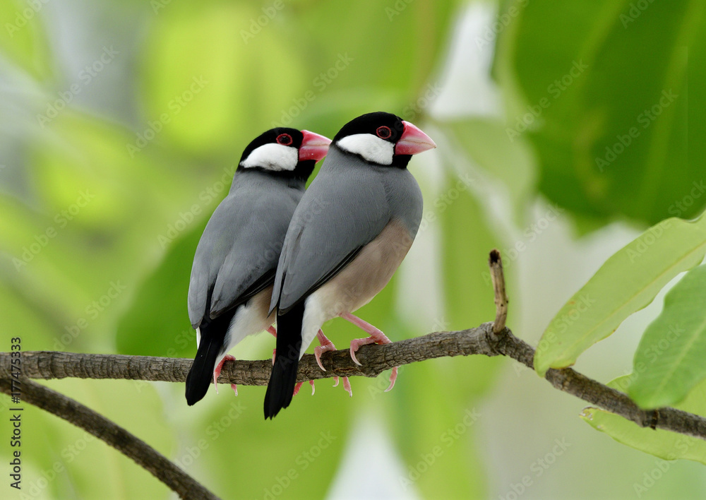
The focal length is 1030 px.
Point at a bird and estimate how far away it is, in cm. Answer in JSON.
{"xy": [344, 241], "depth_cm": 41.7}
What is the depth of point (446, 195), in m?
0.47
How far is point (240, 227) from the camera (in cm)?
45.3
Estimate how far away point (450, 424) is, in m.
0.48
